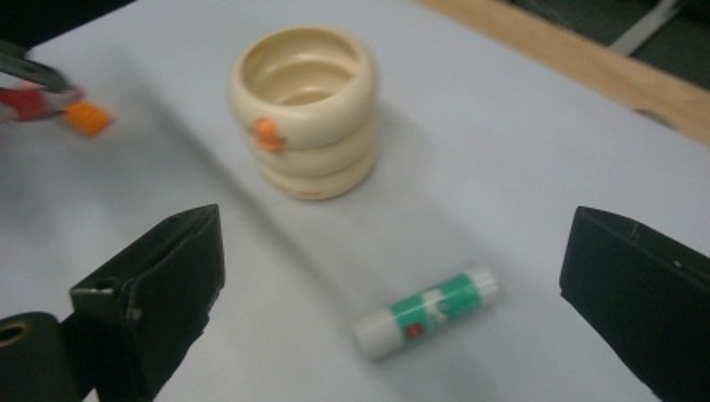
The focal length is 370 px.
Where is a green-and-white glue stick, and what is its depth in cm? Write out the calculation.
Pixel: (427, 310)
Endpoints: (358, 345), (495, 277)
Apparent size = √((495 − 358)² + (345 − 277)²) = 153 px
True size ≈ 9.7 cm
Depth = focal length × true size ÷ apparent size = 370 × 9.7 ÷ 153 = 23.5 cm
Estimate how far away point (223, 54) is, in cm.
40.0
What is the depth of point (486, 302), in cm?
23.4
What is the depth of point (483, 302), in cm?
23.3
